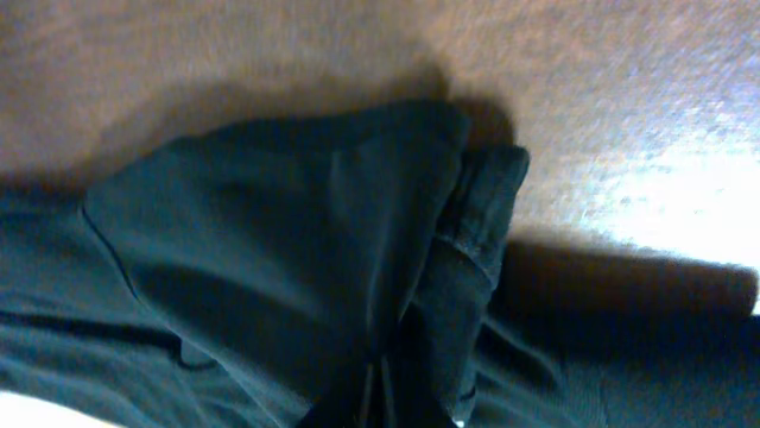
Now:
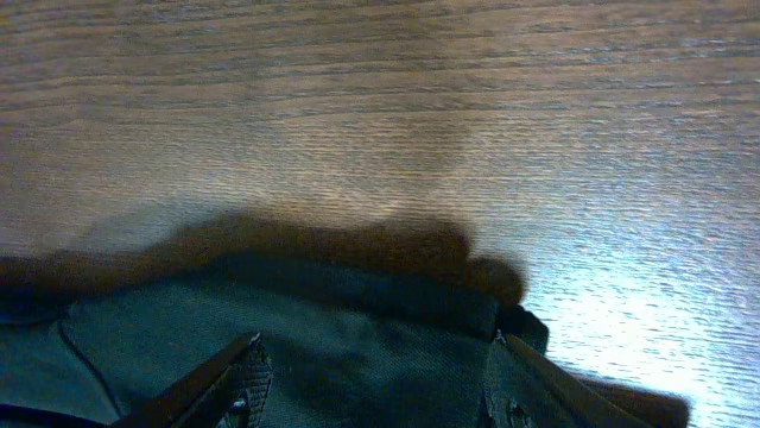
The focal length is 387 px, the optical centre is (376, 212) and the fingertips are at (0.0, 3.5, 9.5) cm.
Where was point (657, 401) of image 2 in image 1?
[711, 274]
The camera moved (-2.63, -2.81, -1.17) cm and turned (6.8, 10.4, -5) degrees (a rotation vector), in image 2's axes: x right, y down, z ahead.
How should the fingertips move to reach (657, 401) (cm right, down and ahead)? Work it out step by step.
In image 1: (711, 274)
Lens distortion: small
Corrected for the turn = (711, 274) rotated by (-6.8, -10.4, 5) degrees = (603, 335)
Shift in y = 335 - 401 = -66 px
Pixels from centre = 335 - 212 = 123 px
Depth = (focal length × move down - pixels from centre × move ahead) / shift = (387 × (-2.81) - 123 × (-1.17)) / (-66) = (-1087.47 - (-143.91)) / (-66) = -943.56 / (-66) = 14.3 cm
Right of the camera ≈ 10.5 cm
Down from the camera ≈ 7.1 cm
From the fingertips = (right, down, depth) - fingertips = (10.5, 7.1, 14.3) - (0.0, 3.5, 9.5) = (10.5, 3.6, 4.8) cm
Between the fingers? no
